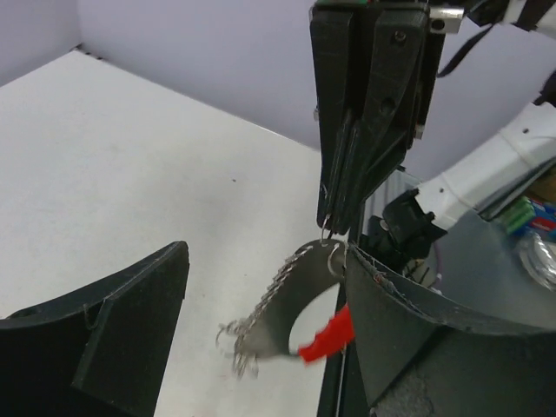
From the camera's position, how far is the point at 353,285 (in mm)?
131

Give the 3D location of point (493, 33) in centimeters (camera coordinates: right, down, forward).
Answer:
(37.9, -31.3, 59.0)

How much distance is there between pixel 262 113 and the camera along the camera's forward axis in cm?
81.7

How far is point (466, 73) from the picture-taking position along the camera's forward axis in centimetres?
64.5

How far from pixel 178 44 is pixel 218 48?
0.095m

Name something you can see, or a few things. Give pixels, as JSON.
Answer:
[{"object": "keyring", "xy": [276, 311]}]

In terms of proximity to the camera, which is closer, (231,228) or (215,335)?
(215,335)

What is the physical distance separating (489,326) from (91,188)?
58.3cm

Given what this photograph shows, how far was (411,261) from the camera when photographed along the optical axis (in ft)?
2.058

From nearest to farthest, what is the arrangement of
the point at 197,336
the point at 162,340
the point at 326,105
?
the point at 162,340 < the point at 326,105 < the point at 197,336

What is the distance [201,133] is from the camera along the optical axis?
2.309ft

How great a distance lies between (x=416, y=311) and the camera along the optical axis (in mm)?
78

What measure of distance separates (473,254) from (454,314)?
73.6 cm

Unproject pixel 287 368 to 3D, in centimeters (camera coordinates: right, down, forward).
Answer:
(1.6, 20.6, 44.8)

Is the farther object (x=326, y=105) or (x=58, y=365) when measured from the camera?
(x=326, y=105)

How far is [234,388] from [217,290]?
0.433ft

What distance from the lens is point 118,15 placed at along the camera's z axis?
742 millimetres

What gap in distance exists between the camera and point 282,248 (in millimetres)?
571
